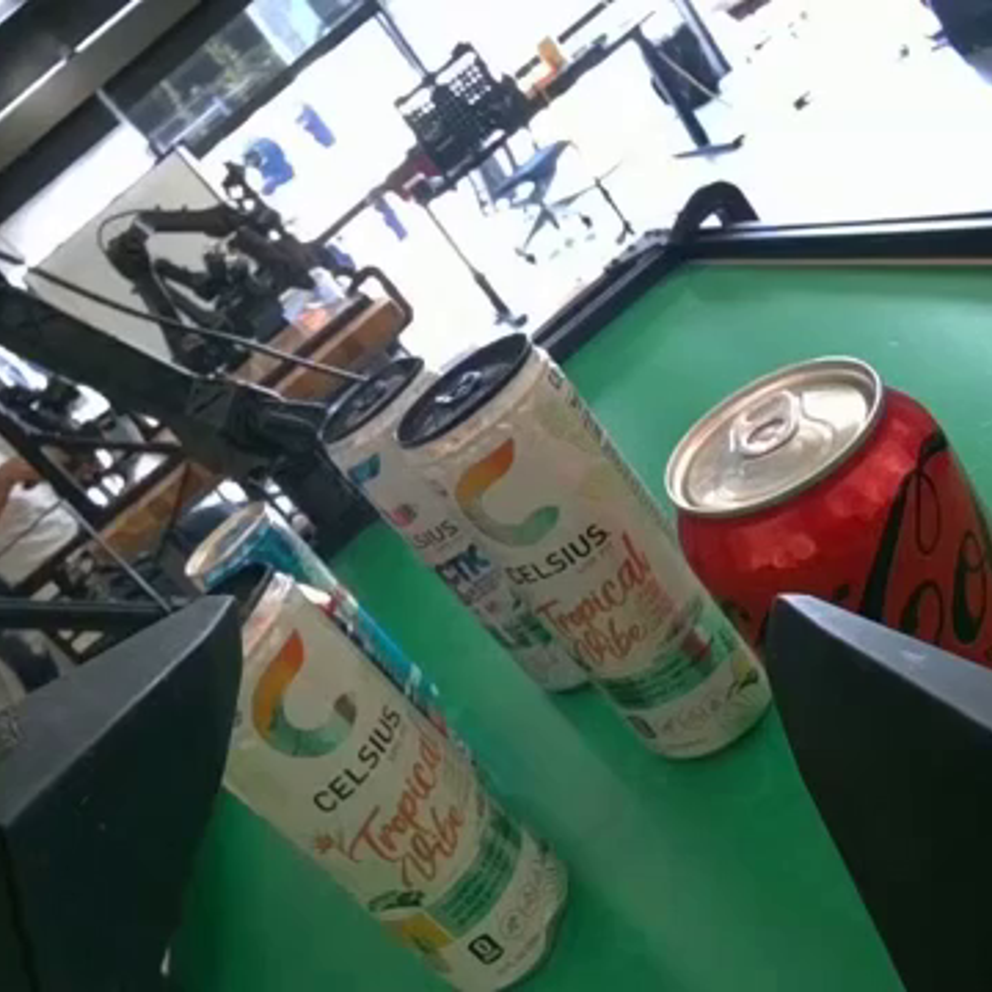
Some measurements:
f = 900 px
### If this photo were flipped left to right, would the silver can at (505, 442) appear to the left or right of the red can at (822, 494)?
[1] right
[2] left
[1]

### If the silver can at (505, 442) is tapped gently on its left side as the camera sees it, so it shifts a bit, are the red can at (822, 494) and the silver can at (505, 442) further apart or closer together afterwards?
[1] further apart
[2] closer together
[2]

